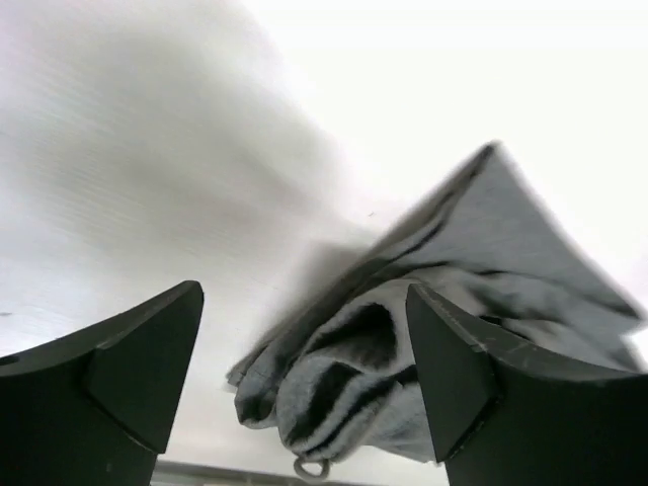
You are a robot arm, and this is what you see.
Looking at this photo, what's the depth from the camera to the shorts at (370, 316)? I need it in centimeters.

23.1cm

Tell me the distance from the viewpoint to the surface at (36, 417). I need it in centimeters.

6.5cm

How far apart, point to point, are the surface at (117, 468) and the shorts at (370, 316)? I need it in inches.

6.3in

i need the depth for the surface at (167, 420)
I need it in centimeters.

12.0cm

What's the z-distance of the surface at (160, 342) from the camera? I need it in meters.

0.114m

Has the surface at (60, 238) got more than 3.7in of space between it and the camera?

Yes

